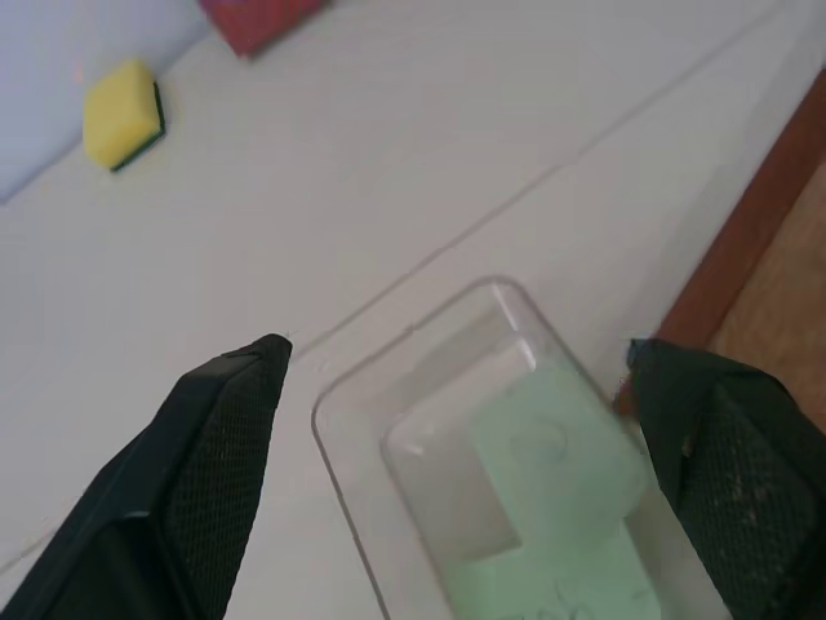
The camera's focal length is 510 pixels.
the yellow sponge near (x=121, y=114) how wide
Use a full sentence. The true width of the yellow sponge near (x=121, y=114) is 86 millimeters.
